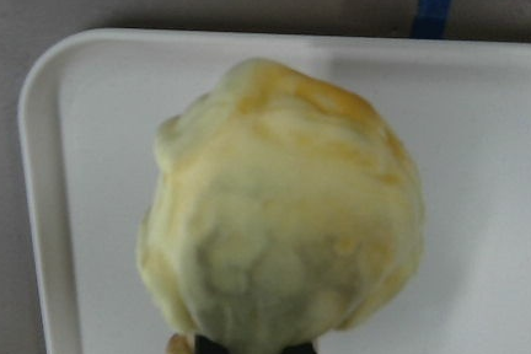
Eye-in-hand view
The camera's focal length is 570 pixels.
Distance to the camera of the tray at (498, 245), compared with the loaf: farther.
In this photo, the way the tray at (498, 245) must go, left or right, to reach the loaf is left.
